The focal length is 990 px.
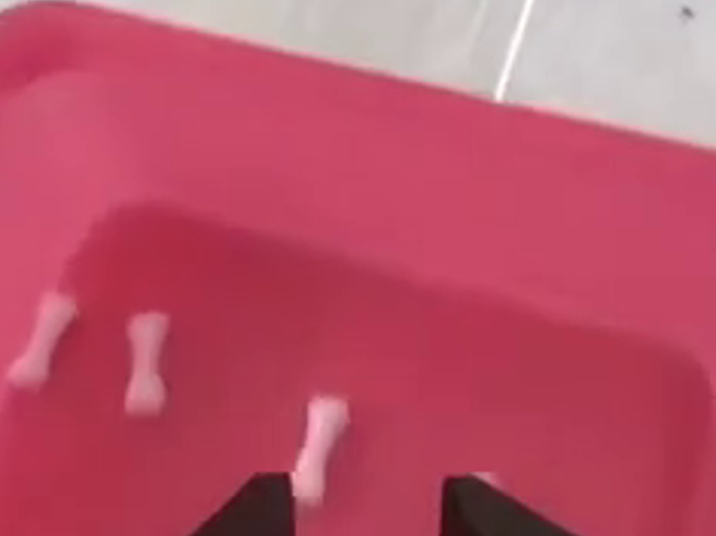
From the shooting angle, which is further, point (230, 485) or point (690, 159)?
point (230, 485)

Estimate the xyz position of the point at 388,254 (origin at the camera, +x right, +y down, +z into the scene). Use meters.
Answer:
(0.007, -0.003, 0.245)

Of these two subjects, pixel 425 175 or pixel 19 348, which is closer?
pixel 425 175

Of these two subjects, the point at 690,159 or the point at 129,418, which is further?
the point at 129,418

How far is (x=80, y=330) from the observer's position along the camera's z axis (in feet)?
0.799

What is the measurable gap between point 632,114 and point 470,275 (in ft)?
0.218

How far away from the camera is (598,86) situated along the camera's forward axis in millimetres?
271

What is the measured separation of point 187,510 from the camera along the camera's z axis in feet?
0.737

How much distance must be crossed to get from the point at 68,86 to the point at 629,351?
0.143 m

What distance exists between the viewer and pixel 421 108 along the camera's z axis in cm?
19.5

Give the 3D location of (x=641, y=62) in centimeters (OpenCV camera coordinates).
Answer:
(7.4, -5.4, 27.4)

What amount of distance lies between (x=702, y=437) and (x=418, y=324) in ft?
0.228

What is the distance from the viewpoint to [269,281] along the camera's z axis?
0.248m

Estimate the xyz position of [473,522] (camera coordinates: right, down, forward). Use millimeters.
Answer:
(11, 24, 92)

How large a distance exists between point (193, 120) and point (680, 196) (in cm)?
10.4

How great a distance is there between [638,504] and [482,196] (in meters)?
0.077

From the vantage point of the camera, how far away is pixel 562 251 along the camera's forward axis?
221 mm

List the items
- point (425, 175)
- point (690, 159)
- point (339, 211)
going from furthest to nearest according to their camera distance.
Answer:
point (339, 211)
point (425, 175)
point (690, 159)

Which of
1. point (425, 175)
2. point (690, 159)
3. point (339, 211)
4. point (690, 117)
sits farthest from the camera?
point (690, 117)

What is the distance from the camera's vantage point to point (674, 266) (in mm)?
213

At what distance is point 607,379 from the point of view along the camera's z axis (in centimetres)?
23.5

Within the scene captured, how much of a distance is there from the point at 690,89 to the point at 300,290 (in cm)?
11.6

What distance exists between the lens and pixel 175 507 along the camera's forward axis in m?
0.225
